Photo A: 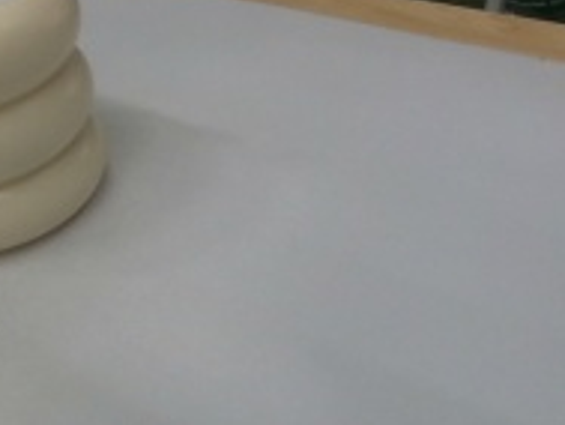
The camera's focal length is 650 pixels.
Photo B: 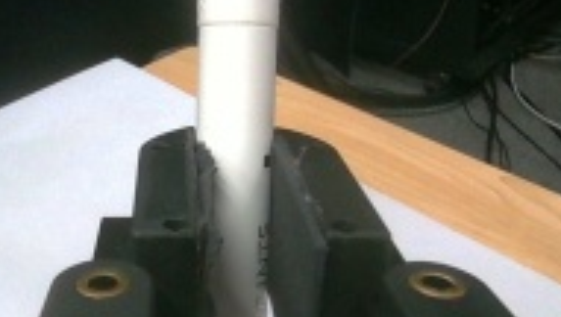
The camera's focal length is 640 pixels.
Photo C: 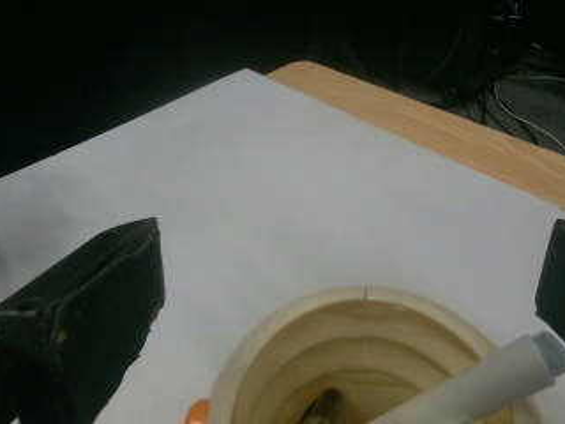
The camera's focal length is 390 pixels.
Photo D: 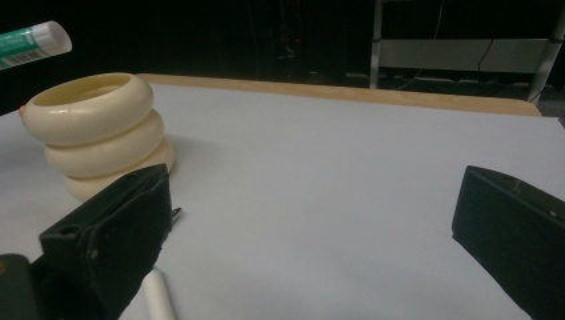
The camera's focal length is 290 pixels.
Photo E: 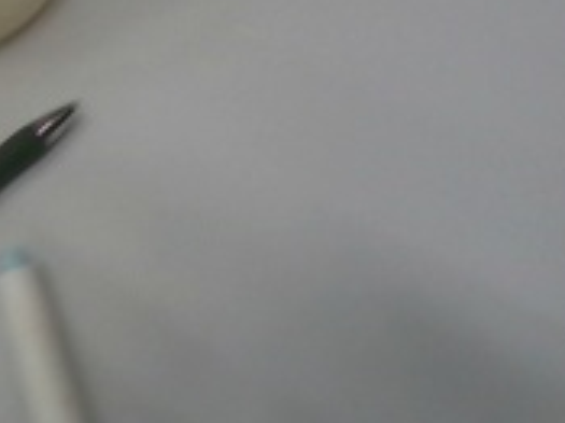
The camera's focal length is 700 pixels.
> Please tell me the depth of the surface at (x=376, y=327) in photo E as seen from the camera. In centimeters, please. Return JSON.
{"value_cm": 20.3}
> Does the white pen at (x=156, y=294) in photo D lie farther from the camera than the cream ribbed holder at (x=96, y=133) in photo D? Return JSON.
{"value": false}
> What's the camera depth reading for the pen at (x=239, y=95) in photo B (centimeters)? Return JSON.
{"value_cm": 9.5}
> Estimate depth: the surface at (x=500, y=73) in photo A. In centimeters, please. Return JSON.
{"value_cm": 37.1}
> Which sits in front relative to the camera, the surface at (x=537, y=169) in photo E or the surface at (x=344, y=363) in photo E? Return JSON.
{"value": "surface at (x=344, y=363) in photo E"}
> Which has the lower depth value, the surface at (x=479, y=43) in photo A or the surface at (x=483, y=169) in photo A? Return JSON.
{"value": "surface at (x=483, y=169) in photo A"}
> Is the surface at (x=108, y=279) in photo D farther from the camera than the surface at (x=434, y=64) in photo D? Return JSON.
{"value": false}
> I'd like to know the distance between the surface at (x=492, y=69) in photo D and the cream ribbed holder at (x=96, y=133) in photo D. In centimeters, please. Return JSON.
{"value_cm": 175.2}
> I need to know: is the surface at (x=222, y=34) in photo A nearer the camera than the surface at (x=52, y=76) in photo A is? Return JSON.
{"value": false}
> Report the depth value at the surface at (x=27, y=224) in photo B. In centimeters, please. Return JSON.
{"value_cm": 38.2}
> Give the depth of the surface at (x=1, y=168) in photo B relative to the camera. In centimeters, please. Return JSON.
{"value_cm": 43.0}
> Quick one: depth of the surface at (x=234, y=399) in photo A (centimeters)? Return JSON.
{"value_cm": 21.2}
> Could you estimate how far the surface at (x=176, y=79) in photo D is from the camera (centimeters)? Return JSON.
{"value_cm": 64.2}
